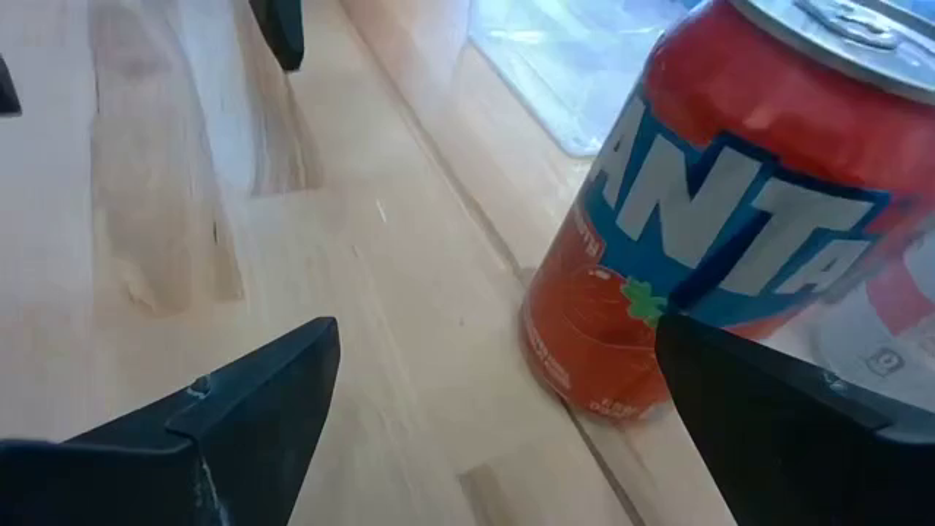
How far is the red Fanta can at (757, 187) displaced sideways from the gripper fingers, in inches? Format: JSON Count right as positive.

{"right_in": 1.8}

